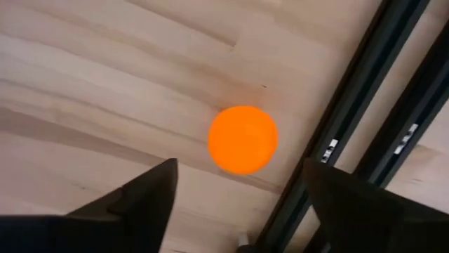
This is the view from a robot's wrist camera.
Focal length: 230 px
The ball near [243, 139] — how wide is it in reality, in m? Maybe 0.052 meters.
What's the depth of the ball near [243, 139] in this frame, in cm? I'd say 16.2 centimeters.
